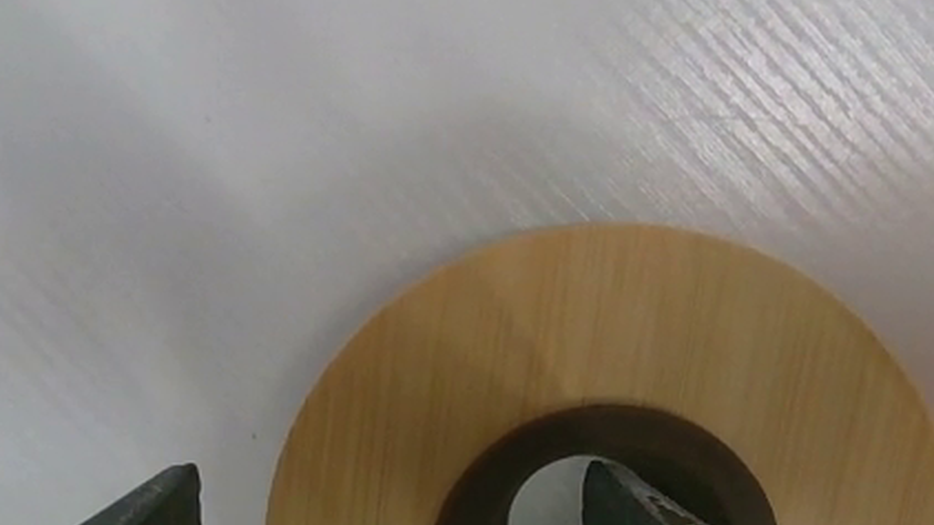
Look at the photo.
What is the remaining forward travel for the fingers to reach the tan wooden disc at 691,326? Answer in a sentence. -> The tan wooden disc at 691,326 lies ahead of the gripper tips, along the gripper axis, by 15 millimetres.
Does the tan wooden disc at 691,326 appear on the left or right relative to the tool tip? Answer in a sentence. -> To center on the tan wooden disc at 691,326, the arm must translate right.
